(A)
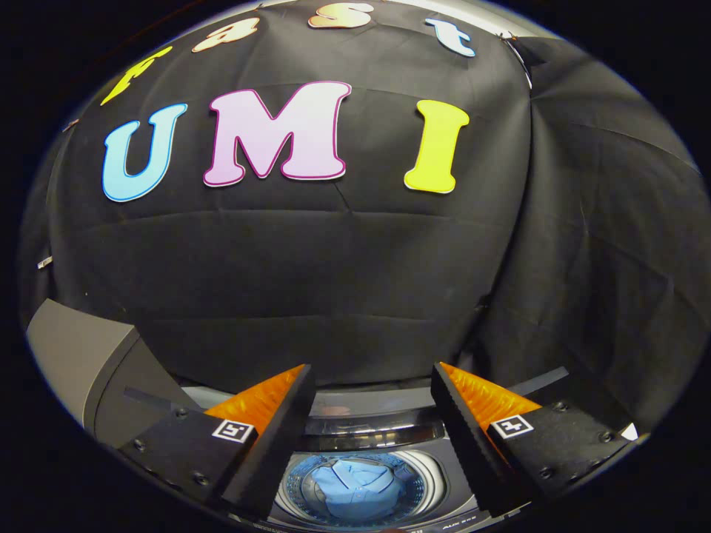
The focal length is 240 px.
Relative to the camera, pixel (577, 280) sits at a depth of 48.0 cm.
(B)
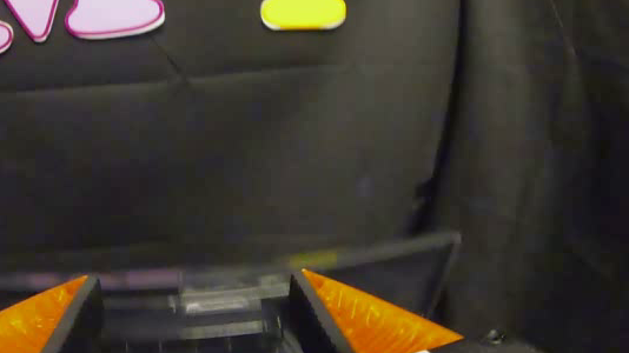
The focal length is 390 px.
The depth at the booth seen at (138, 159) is 61.7 cm.
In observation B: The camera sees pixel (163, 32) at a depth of 54.6 cm.
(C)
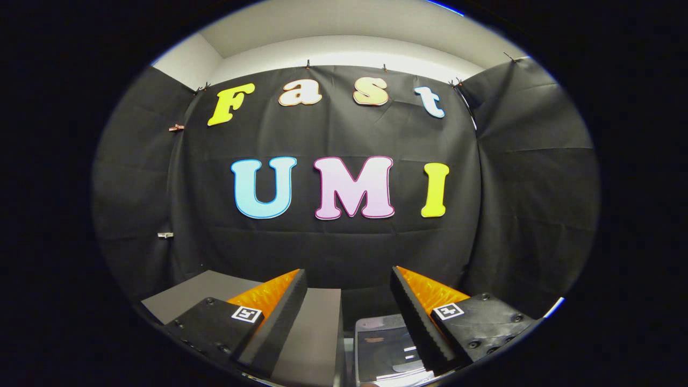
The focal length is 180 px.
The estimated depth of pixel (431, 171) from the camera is 86.2 cm.
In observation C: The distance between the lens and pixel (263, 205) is 77.5 cm.
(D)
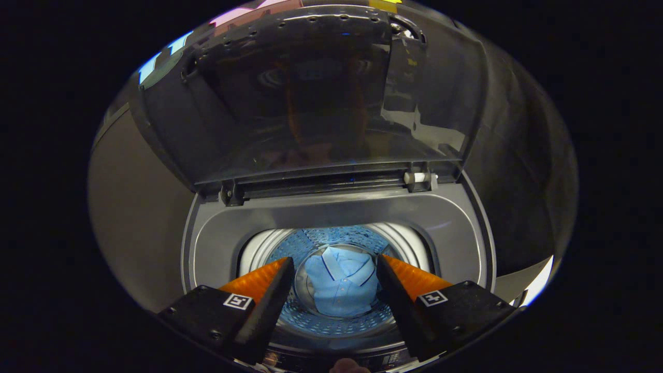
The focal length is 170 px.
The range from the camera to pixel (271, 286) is 9.5 cm.
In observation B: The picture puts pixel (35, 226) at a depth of 58.7 cm.
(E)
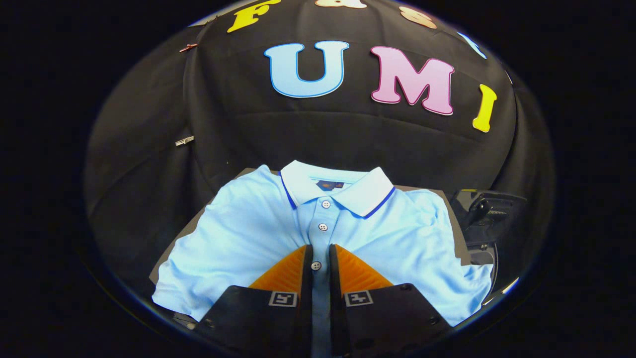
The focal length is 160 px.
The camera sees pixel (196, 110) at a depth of 57.6 cm.
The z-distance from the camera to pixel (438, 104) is 48.1 cm.
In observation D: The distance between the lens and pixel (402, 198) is 17.7 cm.
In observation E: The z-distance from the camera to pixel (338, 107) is 57.7 cm.
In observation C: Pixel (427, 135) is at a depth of 87.4 cm.
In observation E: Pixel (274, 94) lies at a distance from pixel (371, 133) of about 45.1 cm.
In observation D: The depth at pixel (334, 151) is 16.4 cm.
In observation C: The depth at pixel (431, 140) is 87.8 cm.
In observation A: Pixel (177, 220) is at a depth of 53.3 cm.
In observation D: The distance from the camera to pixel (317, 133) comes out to 14.6 cm.
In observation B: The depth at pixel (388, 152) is 82.1 cm.
